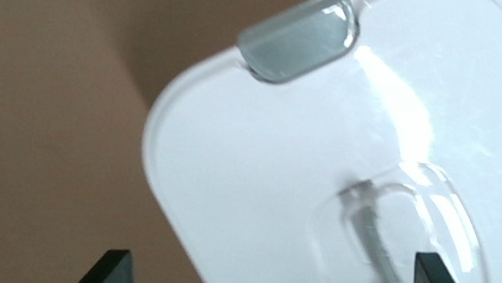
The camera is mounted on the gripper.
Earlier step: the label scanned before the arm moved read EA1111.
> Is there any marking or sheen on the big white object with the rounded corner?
It looks plain and smooth, with a bright streak of reflected light on it.
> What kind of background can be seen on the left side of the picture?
A plain brown surface
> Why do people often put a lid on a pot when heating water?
A lid keeps heat and steam in, so the water boils faster.
> How far into the scene is the point at 300,36, counting from the camera?
256 millimeters
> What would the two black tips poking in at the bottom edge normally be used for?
Gripping and picking things up
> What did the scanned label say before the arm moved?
EA1111
